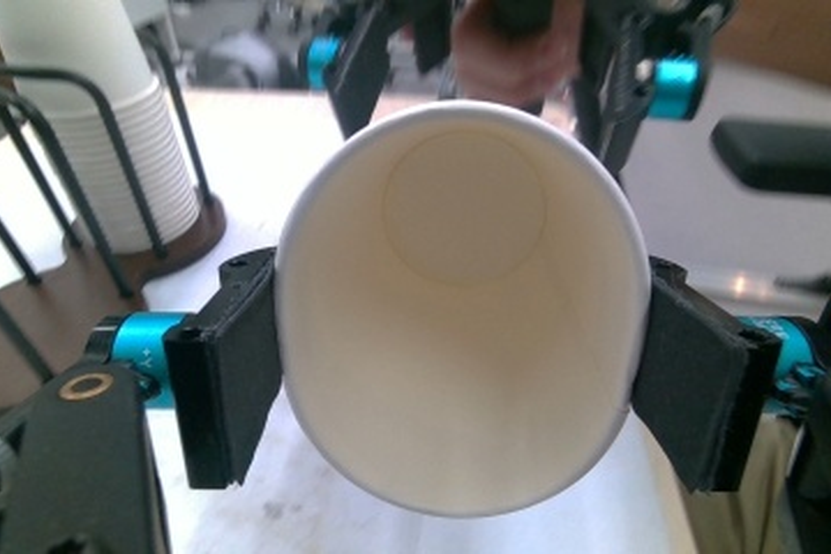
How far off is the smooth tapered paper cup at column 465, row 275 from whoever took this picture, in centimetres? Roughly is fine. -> 15 cm.
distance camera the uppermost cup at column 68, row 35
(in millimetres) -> 253 mm.
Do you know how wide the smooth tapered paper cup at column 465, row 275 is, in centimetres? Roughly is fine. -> 6 cm.
